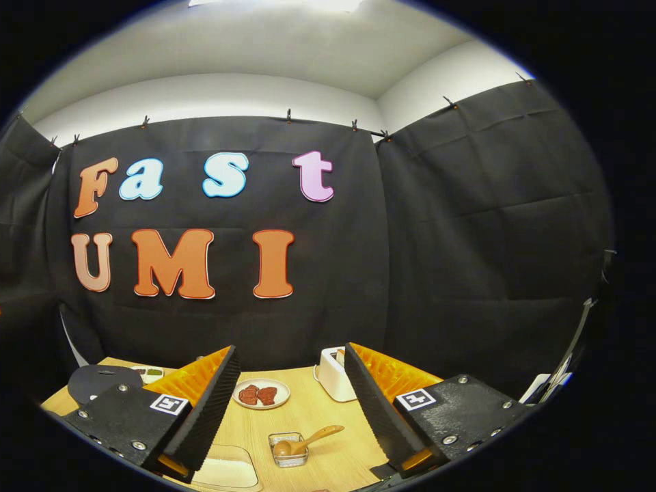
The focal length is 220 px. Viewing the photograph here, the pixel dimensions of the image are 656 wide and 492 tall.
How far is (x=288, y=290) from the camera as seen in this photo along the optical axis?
85.3cm

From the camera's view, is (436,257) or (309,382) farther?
(436,257)

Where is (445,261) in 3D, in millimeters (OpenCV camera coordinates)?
(468, 64, 778)

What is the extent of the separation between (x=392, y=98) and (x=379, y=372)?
2.284 meters

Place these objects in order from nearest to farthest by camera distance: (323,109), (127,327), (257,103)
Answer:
(127,327) < (257,103) < (323,109)

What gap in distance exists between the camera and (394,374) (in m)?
0.103

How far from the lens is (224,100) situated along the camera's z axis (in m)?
0.908

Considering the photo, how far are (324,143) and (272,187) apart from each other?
0.388m

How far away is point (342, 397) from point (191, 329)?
0.634 m

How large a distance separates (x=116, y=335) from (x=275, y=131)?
1.314 metres

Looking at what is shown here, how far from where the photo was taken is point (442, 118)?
75.0 cm

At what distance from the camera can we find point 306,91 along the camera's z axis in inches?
52.72

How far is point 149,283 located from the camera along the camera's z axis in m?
0.633

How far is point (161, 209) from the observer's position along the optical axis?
67.1 cm

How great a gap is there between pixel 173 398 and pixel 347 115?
194.7 centimetres

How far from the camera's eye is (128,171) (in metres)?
0.605

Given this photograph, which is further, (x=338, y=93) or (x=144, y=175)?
(x=338, y=93)

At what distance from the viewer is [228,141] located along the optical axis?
796 mm

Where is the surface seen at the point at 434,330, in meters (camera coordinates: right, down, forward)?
(0.447, 0.374, 0.760)

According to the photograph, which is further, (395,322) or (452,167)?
(395,322)

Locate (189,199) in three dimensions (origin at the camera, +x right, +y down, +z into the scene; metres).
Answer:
(-0.531, -0.212, 0.721)

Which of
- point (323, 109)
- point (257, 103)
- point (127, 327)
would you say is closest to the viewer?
point (127, 327)

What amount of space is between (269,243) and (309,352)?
572 mm
